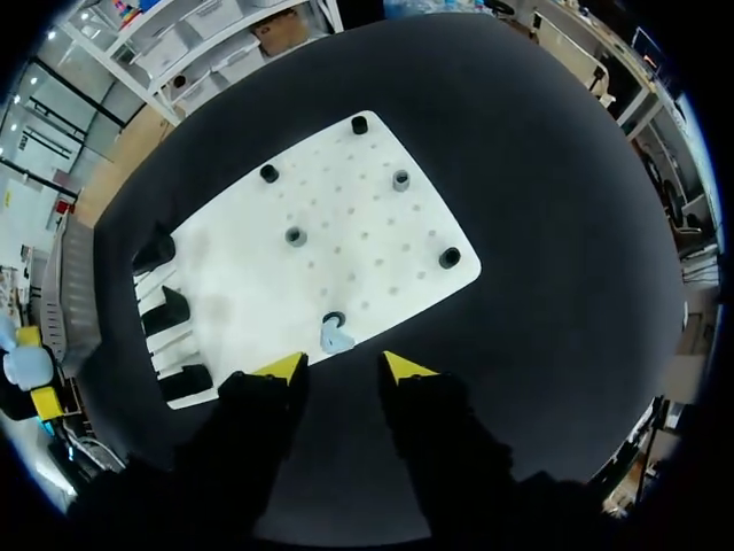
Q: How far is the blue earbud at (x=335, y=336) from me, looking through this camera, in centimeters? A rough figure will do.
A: Approx. 12 centimeters
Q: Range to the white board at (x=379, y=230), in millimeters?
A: Approx. 156 millimeters
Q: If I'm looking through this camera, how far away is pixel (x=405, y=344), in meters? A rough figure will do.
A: Approx. 0.15 meters
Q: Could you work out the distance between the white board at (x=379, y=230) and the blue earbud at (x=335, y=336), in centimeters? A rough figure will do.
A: Approx. 7 centimeters
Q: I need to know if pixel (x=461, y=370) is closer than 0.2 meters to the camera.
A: Yes
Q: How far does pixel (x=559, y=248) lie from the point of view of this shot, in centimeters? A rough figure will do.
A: Approx. 14 centimeters
